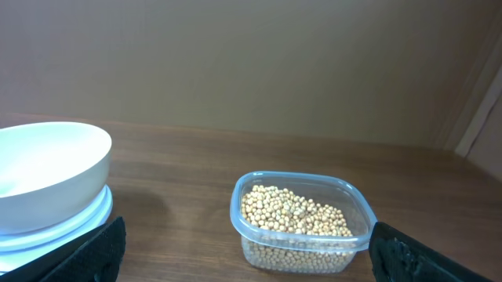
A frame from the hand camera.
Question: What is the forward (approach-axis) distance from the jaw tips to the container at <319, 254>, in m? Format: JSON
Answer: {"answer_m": 0.116}

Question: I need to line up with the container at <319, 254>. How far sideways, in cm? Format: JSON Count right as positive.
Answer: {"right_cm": 7.2}

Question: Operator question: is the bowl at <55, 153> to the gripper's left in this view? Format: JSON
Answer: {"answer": true}

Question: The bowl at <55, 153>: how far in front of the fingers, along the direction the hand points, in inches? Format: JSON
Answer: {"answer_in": 9.5}

